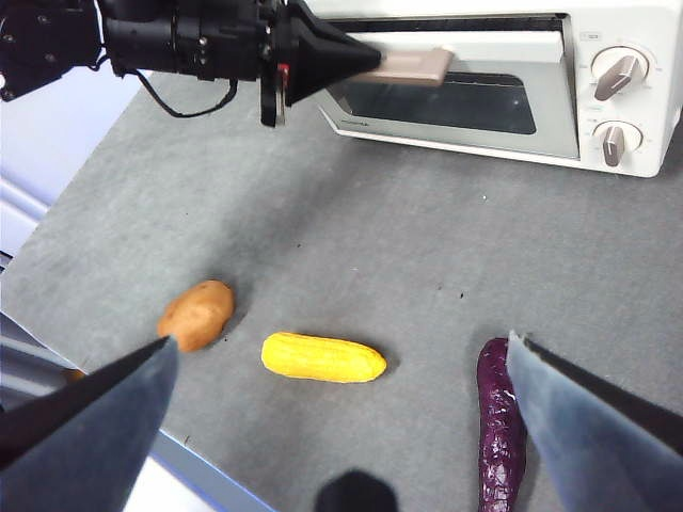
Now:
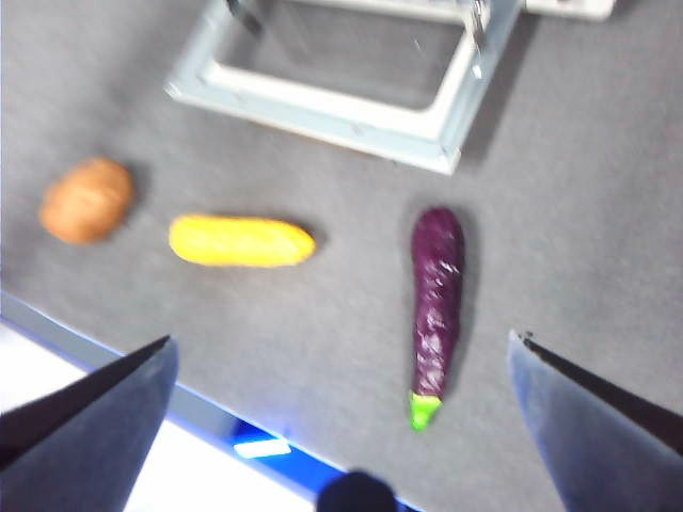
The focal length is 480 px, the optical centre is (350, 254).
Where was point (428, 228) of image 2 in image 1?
[493, 356]
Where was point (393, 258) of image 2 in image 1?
[459, 384]
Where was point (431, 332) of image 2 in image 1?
[497, 462]
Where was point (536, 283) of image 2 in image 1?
hidden
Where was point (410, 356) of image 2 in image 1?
[476, 487]
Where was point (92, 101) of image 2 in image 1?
[210, 234]
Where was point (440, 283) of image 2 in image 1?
[505, 411]
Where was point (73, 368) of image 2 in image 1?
[159, 468]
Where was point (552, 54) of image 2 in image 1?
[607, 207]
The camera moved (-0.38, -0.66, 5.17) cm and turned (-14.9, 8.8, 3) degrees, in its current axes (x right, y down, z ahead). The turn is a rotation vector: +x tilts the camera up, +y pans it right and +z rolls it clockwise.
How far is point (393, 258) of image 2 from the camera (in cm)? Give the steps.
Match in image 1: (459, 384)
Lens distortion: small
Without the rotation = (459, 384) rotated by (14.9, -8.8, -3) degrees = (384, 251)
Disparity in x = 384 - 393 = -9 px, too small to triangulate
Depth by eye ≈ 41.1 cm
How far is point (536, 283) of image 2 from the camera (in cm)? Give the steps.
Match in image 1: hidden, so can't triangulate
Depth by eye ≈ 37.2 cm
